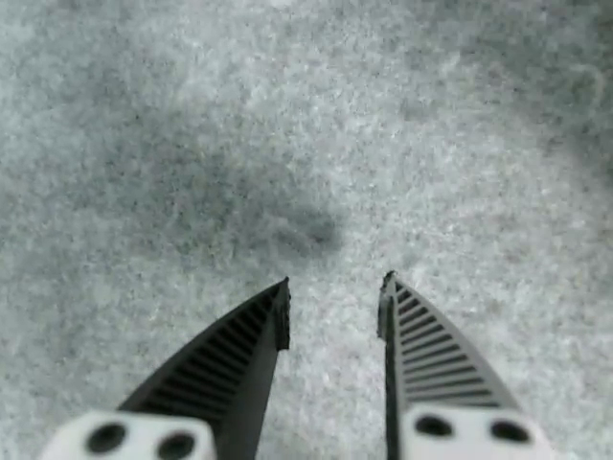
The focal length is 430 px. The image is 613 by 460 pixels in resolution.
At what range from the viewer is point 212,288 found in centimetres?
16.0

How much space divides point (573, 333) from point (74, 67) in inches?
7.91

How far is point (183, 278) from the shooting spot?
16.2 centimetres

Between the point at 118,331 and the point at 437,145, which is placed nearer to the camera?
the point at 437,145

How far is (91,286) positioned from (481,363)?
0.474 ft

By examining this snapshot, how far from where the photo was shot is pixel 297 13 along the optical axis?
5.85 inches

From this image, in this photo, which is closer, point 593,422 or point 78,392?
point 593,422

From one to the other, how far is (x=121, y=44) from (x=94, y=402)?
0.455 ft

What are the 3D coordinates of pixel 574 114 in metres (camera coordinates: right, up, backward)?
(0.085, 0.037, -0.139)

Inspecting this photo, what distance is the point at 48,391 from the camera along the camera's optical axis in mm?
177

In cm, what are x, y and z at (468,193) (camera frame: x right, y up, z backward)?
(5.4, 1.2, -14.5)

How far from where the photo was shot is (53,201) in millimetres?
169

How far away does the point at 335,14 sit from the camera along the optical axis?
0.15 meters

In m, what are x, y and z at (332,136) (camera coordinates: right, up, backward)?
(0.009, 0.032, -0.149)

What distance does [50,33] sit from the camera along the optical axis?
6.41 inches

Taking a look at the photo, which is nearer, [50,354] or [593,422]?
[593,422]

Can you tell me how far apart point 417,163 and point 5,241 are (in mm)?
163

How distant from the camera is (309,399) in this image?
0.16m

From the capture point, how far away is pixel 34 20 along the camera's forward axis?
163 millimetres

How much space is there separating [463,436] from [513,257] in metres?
0.09

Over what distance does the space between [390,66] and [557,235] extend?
79mm
